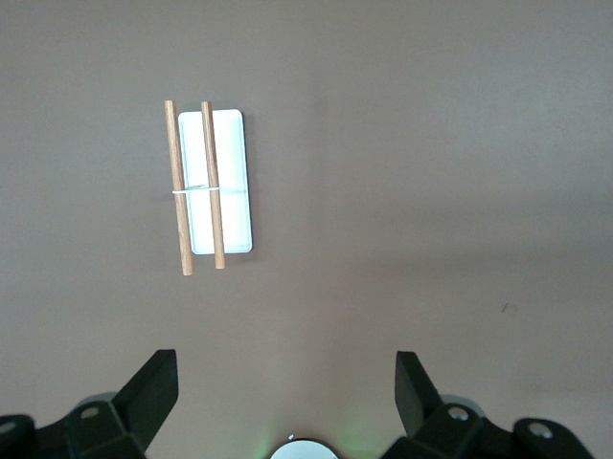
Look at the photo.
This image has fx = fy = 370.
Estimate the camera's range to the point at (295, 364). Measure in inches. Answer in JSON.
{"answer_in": 27.3}
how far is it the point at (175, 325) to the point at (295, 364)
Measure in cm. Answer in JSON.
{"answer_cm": 23.4}
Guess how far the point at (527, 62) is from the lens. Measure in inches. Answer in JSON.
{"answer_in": 23.4}
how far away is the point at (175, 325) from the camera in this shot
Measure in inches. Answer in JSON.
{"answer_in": 27.0}
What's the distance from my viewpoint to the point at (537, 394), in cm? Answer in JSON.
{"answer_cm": 69.3}
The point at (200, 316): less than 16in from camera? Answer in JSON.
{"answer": false}
